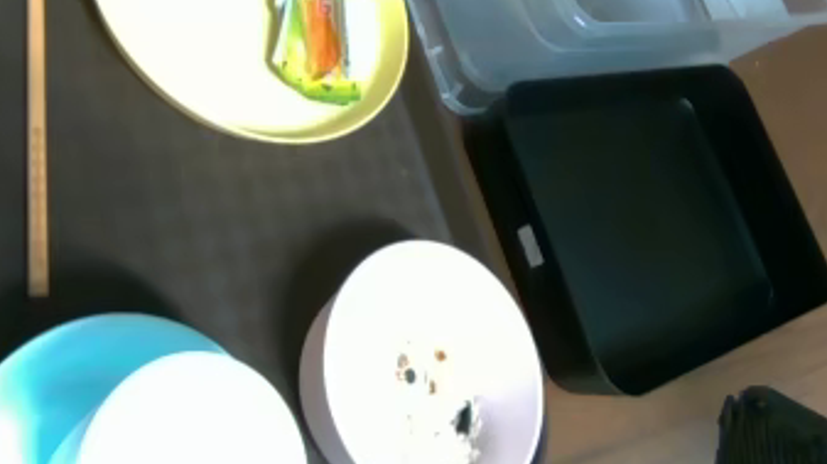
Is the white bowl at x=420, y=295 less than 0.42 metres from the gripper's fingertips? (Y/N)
Y
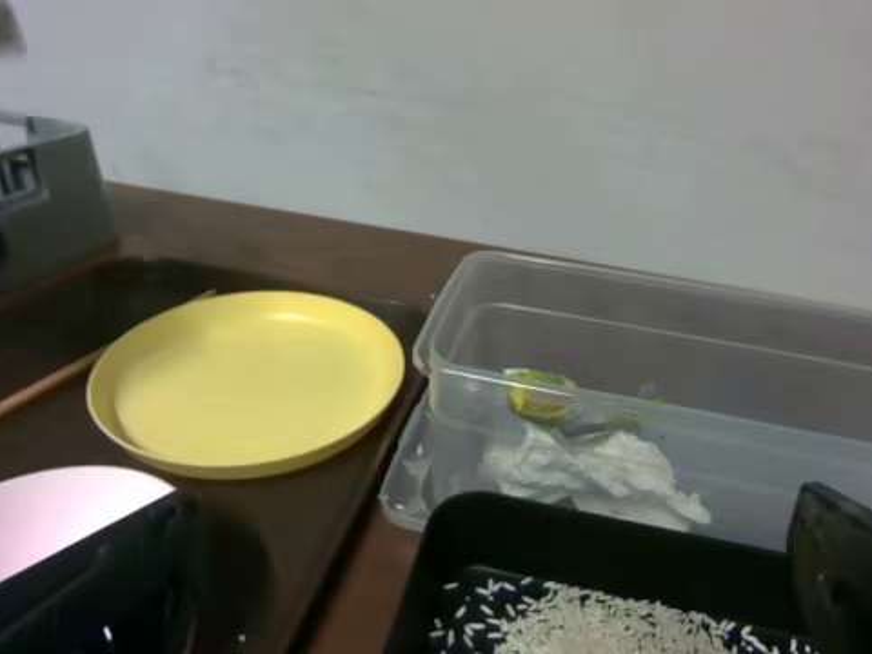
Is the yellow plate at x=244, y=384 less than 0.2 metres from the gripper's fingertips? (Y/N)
N
